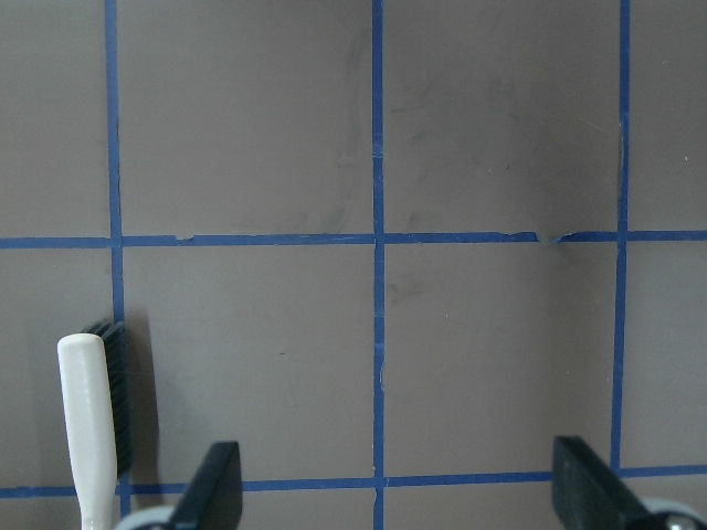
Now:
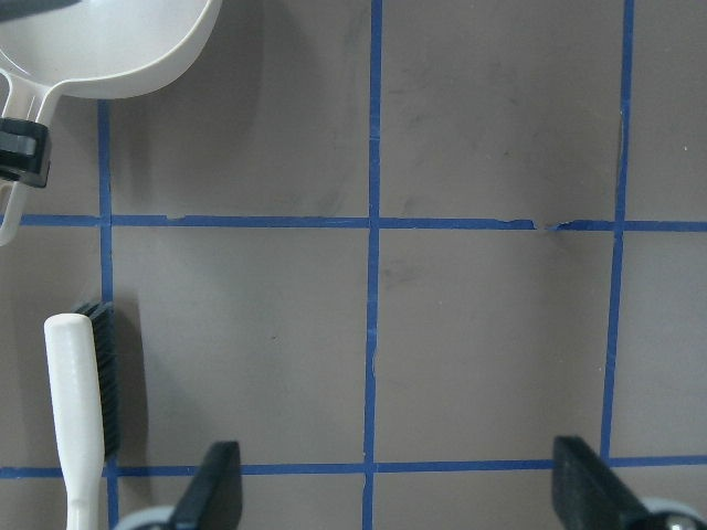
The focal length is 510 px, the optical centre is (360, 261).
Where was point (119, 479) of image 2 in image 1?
[132, 497]
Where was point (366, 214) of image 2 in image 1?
[371, 230]
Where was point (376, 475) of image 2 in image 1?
[386, 489]
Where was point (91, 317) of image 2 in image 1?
[102, 337]
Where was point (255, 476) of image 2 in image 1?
[267, 492]
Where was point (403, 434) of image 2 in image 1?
[413, 448]
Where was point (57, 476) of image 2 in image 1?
[71, 495]
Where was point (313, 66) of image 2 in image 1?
[316, 87]
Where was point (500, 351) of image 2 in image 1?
[508, 363]
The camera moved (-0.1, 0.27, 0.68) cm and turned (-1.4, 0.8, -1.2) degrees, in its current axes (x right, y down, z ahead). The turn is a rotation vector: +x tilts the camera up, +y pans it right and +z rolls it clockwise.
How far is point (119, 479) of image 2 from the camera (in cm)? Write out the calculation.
Match in image 1: (132, 497)
Lens distortion: small
Corrected for the turn = (132, 497) rotated by (1.4, -0.8, 1.2) degrees = (121, 479)
Disparity in x = 121 - 119 = 2 px, too small to triangulate
Depth by eye ≈ 48.3 cm
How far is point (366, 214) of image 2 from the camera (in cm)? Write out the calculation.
Match in image 1: (371, 230)
Lens distortion: small
Corrected for the turn = (371, 230) rotated by (1.4, -0.8, 1.2) degrees = (365, 218)
Disparity in y = 218 - 214 = 4 px, too small to triangulate
Depth by eye ≈ 47.5 cm
